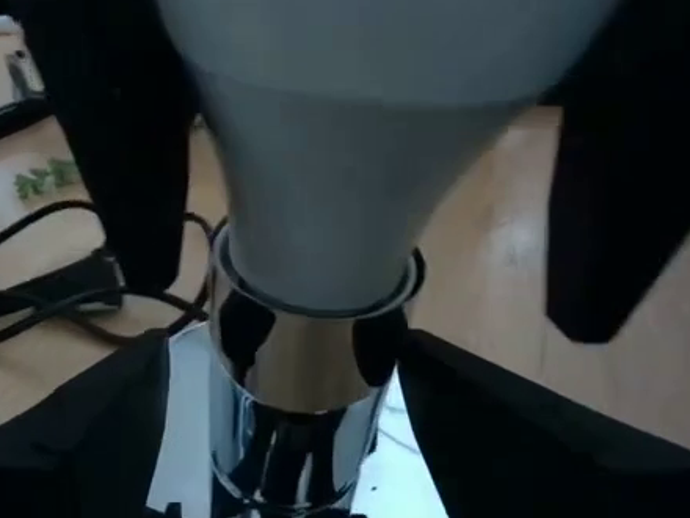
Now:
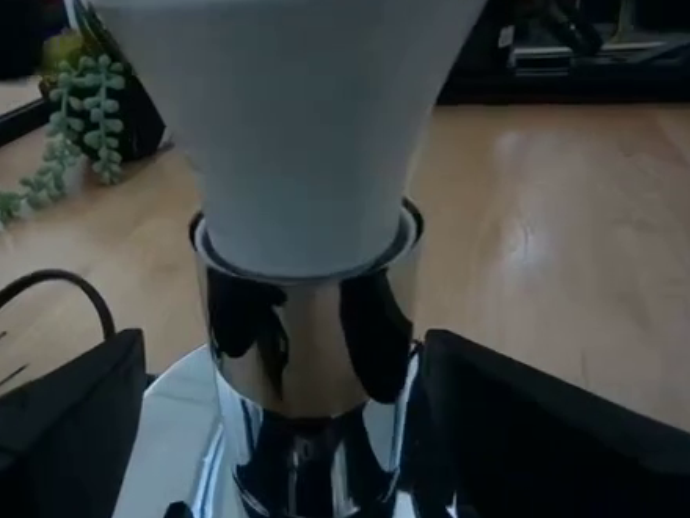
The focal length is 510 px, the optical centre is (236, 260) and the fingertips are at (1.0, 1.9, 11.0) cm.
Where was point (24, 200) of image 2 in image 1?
[75, 166]
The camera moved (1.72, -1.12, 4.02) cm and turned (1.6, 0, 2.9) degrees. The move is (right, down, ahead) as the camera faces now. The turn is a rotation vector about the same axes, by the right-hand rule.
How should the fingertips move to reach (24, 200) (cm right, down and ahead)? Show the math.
Same point in image 1: (75, 166)
Lens distortion: small
Corrected for the turn = (75, 166) rotated by (-1.6, 0, -2.9) degrees = (72, 189)
Disparity in x = 72 − 24 = 48 px
Pixels from centre = 72 − 236 = -164 px
Depth = (focal length × move right − pixels from centre × move ahead) ÷ disparity = (510 × 1.72 − (-164) × 4.02) ÷ 48 = (877.2 − (-659.28)) ÷ 48 = 1536.48 ÷ 48 = 32.0 cm
Right of the camera = (x − centre x) × depth ÷ focal length = (24 − 236) × 32.0 ÷ 510 = -13.3 cm
Down from the camera = (y − centre y) × depth ÷ focal length = (200 − 260) × 32.0 ÷ 510 = -3.8 cm
Offset = (right, down, depth) − fingertips = (-13.3, -3.8, 32.0) − (1.0, 1.9, 11.0) = (-14.3, -5.7, 21.0) cm
Is that point where the fingertips would close? no
